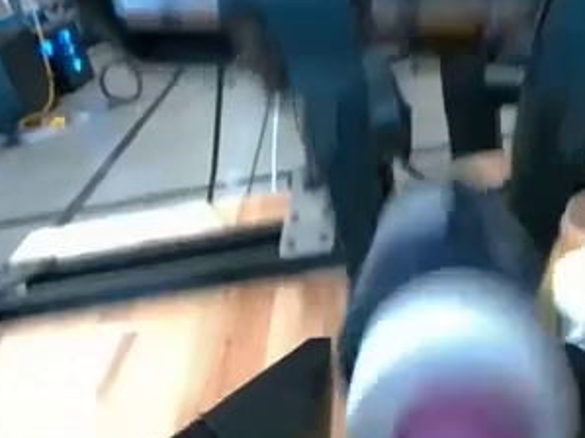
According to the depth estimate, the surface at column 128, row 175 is 127.3 inches from the camera.
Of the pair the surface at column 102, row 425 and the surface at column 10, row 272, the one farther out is the surface at column 10, row 272.
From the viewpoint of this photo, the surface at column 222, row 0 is 5.6 inches away.
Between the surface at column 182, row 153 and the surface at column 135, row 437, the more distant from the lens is the surface at column 182, row 153.
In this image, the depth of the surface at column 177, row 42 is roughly 7.2 inches.
